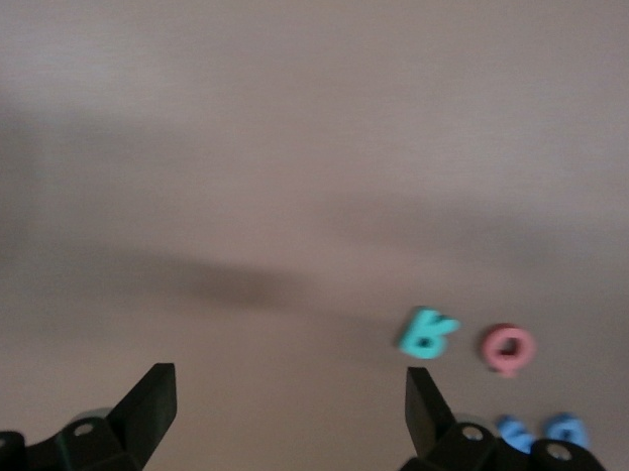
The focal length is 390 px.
> Which of the two, the surface at (567,325) or the surface at (236,18), is further from the camera?
The surface at (567,325) is more distant.
> Does the surface at (149,410) sit beyond the 60 millimeters mark from the camera? Write 1 for yes and 0 for no.
1
> Which of these two is further from the camera: the surface at (311,382), the surface at (491,12)?
My answer is the surface at (311,382).
